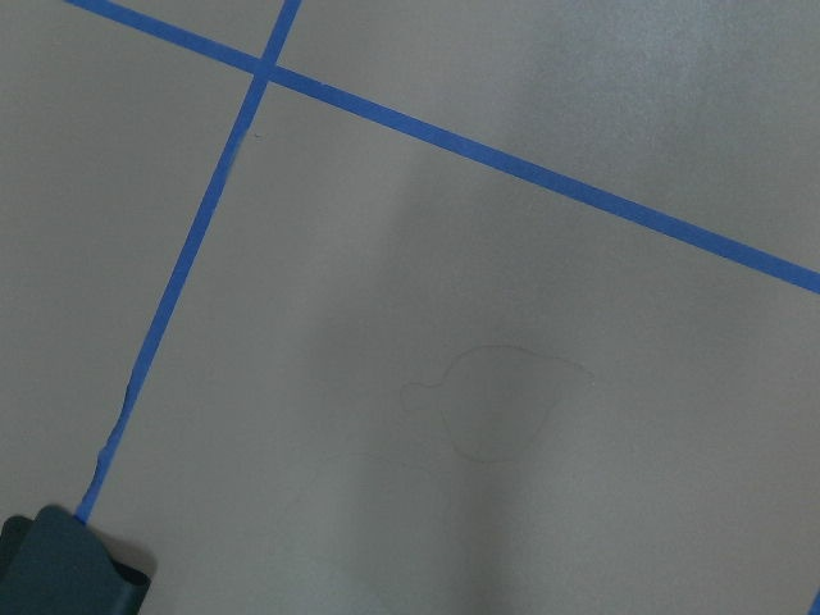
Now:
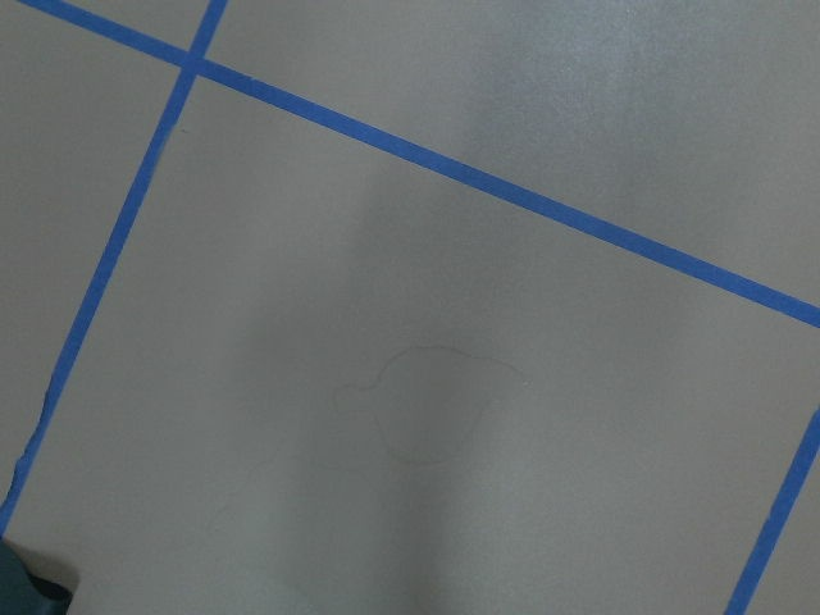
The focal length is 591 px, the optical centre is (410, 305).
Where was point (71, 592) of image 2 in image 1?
[149, 578]
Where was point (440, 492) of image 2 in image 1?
[506, 491]
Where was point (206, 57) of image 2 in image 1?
[278, 63]
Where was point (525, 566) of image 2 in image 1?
[594, 568]
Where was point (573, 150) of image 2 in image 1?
[643, 147]
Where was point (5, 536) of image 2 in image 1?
[89, 522]
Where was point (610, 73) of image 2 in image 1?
[682, 68]
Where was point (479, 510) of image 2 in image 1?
[546, 510]
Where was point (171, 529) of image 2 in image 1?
[243, 521]
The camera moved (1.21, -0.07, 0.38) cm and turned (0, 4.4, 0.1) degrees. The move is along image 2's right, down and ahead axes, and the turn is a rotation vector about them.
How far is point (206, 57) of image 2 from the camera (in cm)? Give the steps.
In image 1: (278, 63)
Lens distortion: small
With the camera's turn undone = (278, 63) rotated by (0, -4.4, -0.1) degrees = (229, 58)
Disparity in x = 229 − 206 = 23 px
Pixels from centre = 229 − 410 = -181 px
Depth = (focal length × move right − pixels from centre × move ahead) / disparity = (591 × 1.21 − (-181) × 0.38) / 23 = (715.11 − (-68.78)) / 23 = 783.89 / 23 = 34.1 cm
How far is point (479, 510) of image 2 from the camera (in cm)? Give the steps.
In image 1: (546, 510)
Lens distortion: small
With the camera's turn undone = (546, 510) rotated by (0, -4.4, -0.1) degrees = (499, 507)
Disparity in x = 499 − 479 = 20 px
Pixels from centre = 499 − 410 = 89 px
Depth = (focal length × move right − pixels from centre × move ahead) / disparity = (591 × 1.21 − 89 × 0.38) / 20 = (715.11 − 33.82) / 20 = 681.29 / 20 = 34.1 cm
